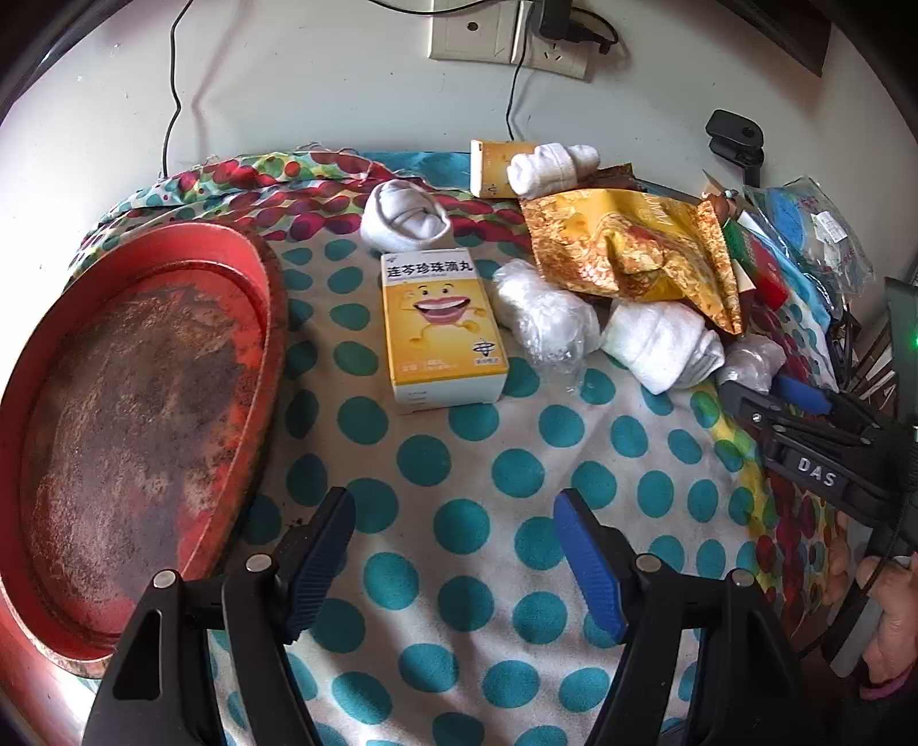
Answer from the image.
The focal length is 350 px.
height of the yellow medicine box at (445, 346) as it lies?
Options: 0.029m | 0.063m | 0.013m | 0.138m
0.029m

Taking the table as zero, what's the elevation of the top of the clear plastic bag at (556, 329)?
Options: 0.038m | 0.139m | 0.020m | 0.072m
0.038m

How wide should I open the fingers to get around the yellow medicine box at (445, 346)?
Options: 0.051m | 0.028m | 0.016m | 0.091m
0.051m

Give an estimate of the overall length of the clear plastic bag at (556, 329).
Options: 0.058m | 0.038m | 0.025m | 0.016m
0.058m

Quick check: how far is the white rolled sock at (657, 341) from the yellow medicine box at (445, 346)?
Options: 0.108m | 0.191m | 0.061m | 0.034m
0.108m

